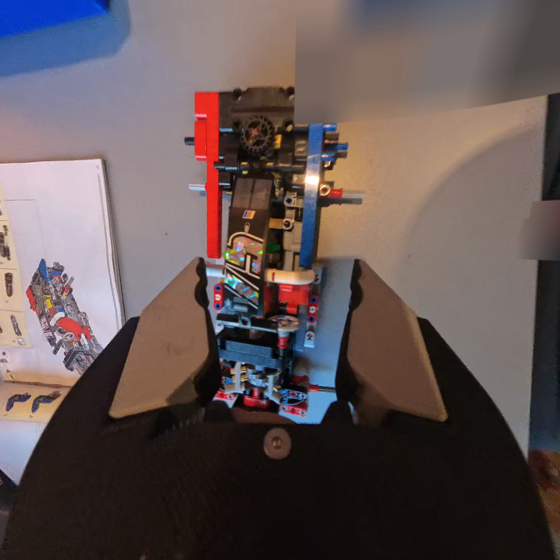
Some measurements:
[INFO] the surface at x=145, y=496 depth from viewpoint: 43 mm
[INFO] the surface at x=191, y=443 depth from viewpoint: 50 mm
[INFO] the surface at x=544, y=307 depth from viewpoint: 173 mm
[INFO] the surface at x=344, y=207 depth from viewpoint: 185 mm
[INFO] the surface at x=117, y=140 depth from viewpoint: 209 mm
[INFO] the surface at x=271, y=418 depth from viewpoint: 186 mm
